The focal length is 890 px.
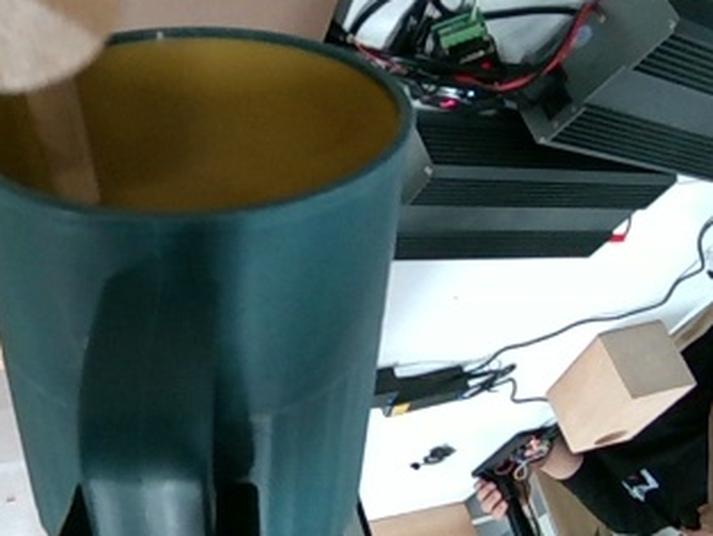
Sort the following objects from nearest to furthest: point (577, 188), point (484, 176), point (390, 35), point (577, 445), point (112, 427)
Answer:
point (112, 427), point (390, 35), point (484, 176), point (577, 188), point (577, 445)

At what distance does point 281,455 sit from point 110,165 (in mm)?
75

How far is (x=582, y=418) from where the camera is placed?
1.286m

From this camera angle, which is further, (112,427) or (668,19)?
(668,19)

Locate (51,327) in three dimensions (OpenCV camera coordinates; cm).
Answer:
(-4.8, 0.9, 13.5)

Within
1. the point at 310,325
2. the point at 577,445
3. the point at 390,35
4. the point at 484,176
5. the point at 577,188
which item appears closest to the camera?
the point at 310,325

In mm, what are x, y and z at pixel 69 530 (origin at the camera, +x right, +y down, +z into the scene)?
(-45, 42, 136)

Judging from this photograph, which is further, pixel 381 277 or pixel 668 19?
pixel 668 19

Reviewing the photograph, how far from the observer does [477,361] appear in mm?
1165

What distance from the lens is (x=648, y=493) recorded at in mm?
1942

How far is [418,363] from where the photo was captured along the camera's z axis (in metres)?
1.108

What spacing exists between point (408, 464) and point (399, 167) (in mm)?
1391

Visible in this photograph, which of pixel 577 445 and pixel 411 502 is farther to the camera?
pixel 411 502

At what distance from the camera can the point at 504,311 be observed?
1.045m

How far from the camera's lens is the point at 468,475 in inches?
66.22

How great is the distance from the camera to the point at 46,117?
148 mm

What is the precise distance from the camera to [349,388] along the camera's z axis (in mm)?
157

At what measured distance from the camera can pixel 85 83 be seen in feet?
0.570

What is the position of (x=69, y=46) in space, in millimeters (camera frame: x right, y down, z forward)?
(-31, -24, 90)

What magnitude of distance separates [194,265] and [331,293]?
2.4 cm

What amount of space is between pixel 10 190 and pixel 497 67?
1.643 ft

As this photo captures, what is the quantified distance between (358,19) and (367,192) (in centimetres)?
43.0

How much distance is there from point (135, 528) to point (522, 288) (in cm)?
90.7
